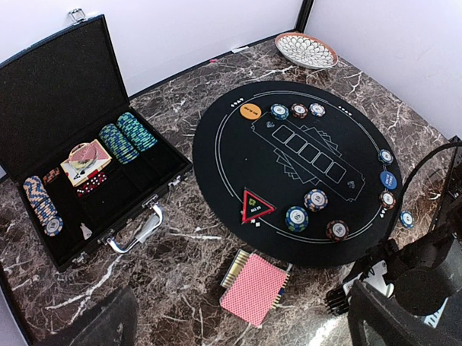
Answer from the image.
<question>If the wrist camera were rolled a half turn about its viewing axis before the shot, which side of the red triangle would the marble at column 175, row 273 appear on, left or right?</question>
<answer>Right</answer>
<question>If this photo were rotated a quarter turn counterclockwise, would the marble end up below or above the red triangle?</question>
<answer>Below</answer>
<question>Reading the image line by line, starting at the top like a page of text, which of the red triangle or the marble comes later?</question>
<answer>The marble</answer>
